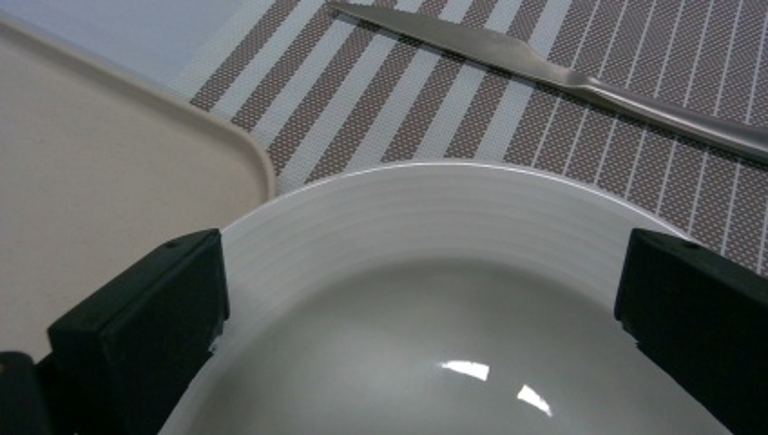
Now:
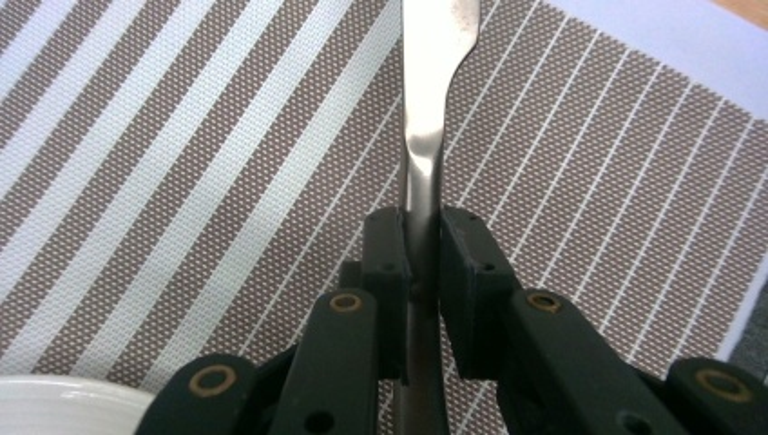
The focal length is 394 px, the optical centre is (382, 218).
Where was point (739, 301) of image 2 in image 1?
out of view
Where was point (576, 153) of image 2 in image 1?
[732, 51]
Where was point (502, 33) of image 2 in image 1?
out of view
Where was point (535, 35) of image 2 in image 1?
out of view
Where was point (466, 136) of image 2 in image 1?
[644, 47]
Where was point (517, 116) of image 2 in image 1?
[677, 33]
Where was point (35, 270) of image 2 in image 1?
[332, 151]
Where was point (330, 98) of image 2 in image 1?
[536, 30]
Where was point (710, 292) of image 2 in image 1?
out of view
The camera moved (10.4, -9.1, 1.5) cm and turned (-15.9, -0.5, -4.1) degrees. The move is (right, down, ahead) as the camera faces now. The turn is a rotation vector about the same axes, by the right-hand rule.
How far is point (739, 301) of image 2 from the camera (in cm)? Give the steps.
Same point in image 1: out of view, so can't triangulate
Depth by eye ~ 13.7 cm
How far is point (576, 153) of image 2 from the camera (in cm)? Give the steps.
Same point in image 1: (732, 51)
Lens distortion: small
Without the rotation = (732, 51) rotated by (15.9, 0.5, 4.1) degrees = (817, -69)
Disparity in x = 817 - 576 = 241 px
Pixels from centre = 817 - 382 = 435 px
Depth = (focal length * move right - pixels from centre * move ahead) / disparity = (394 * 10.4 - 435 * 1.5) / 241 = (4097.6 - 652.5) / 241 = 3445.1 / 241 = 14.3 cm
